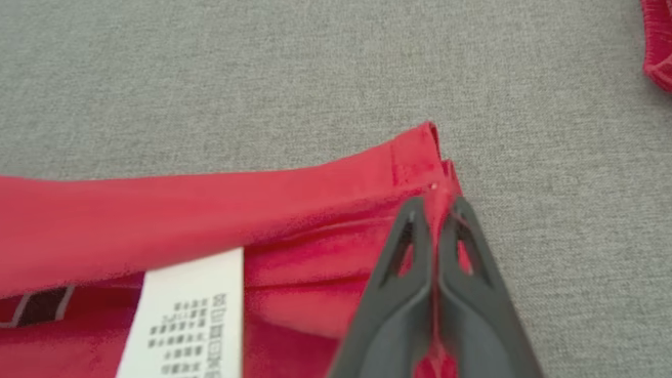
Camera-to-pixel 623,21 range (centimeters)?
21.3

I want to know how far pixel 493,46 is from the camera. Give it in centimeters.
21.9

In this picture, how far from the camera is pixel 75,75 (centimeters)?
26.9

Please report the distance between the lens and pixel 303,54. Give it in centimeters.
24.2

